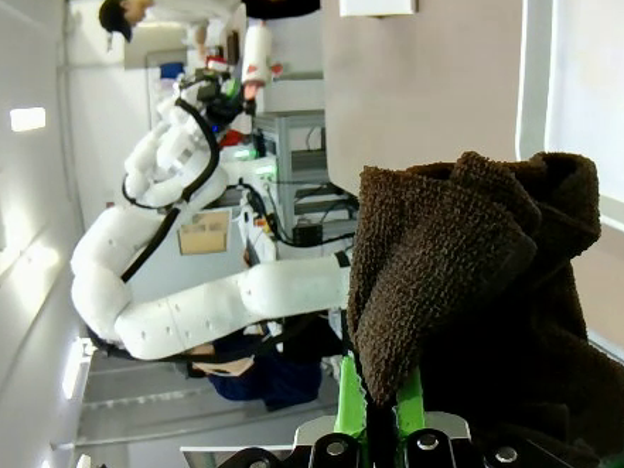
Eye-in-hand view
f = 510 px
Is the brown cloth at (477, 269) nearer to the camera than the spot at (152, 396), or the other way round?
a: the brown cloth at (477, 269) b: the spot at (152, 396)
a
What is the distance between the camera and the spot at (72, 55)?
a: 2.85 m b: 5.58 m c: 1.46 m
b
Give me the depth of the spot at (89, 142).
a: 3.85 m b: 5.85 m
b
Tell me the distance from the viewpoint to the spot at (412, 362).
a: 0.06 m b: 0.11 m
b
